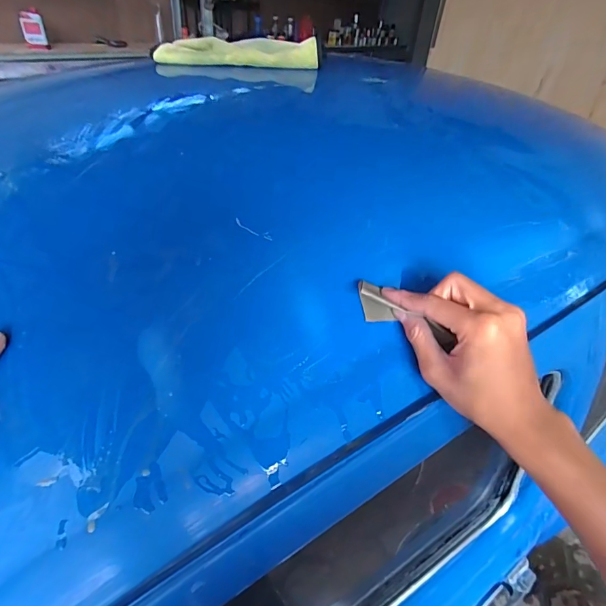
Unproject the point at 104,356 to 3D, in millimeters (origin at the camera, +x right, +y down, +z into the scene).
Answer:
(-135, 36, 267)

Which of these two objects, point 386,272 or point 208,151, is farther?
point 208,151

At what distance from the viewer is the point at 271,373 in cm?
28.8

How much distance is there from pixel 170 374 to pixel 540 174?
0.479 metres

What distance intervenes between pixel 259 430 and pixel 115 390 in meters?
0.100

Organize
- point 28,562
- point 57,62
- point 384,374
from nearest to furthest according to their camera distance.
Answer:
1. point 28,562
2. point 384,374
3. point 57,62

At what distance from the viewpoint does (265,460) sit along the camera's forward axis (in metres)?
0.268

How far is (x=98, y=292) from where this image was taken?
289 millimetres

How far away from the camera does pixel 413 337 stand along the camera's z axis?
31.1cm

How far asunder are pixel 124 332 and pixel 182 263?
7.0cm

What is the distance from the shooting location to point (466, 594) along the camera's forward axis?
1.910 feet

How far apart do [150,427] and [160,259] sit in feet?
0.426

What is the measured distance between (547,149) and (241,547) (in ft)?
1.847

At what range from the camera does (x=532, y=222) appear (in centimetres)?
44.5

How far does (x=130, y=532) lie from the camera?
0.237m

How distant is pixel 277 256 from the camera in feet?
1.081

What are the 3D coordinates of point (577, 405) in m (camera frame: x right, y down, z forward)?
(0.341, 0.128, 0.486)

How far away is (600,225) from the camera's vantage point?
1.602 feet

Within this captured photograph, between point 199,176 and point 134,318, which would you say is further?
point 199,176

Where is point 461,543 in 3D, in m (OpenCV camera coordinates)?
(0.233, 0.352, 0.573)

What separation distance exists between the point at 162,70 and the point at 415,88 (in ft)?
1.429

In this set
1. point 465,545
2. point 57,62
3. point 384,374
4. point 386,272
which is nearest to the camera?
point 384,374

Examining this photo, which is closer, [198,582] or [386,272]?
[198,582]
